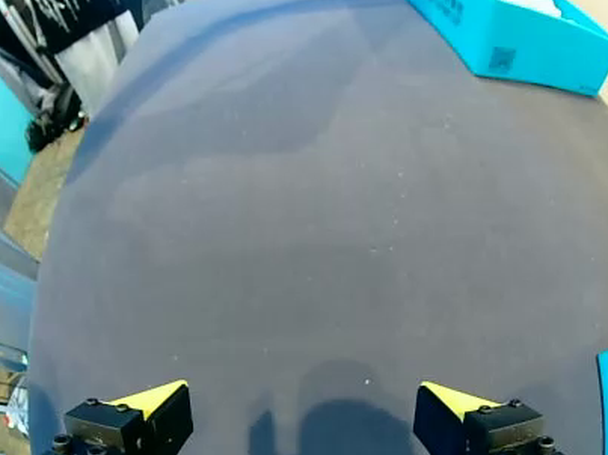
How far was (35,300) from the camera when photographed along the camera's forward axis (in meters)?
0.295

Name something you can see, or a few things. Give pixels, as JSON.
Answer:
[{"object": "filled shoebox", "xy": [510, 15]}]

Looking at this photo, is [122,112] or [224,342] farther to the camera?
[122,112]

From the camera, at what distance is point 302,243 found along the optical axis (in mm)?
287

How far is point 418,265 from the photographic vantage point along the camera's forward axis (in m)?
0.264

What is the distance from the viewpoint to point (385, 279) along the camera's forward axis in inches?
10.31

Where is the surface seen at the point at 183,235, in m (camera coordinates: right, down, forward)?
(-0.123, 0.006, 0.308)

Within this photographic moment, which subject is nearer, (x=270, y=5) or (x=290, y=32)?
(x=290, y=32)

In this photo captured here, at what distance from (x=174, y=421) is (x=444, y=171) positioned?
323 mm

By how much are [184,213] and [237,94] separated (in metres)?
0.199

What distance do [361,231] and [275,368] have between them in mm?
142

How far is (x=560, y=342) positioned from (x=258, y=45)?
1.934 ft

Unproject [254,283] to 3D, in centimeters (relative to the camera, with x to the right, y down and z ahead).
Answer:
(-4.4, 4.9, 27.4)

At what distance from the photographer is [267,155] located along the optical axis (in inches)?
13.58

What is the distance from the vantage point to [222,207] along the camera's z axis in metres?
0.319

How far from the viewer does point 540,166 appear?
0.306 metres

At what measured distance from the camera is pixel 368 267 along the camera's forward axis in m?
0.269
